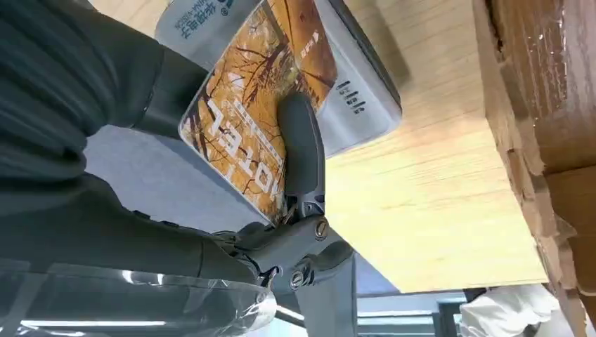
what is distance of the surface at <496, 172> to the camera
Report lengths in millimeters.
220 mm
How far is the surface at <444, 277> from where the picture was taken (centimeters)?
38.0 cm
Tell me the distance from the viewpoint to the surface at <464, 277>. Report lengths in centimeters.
37.2 cm
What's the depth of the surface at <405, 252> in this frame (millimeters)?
337 mm
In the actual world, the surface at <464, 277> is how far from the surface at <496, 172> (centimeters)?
20.9 cm
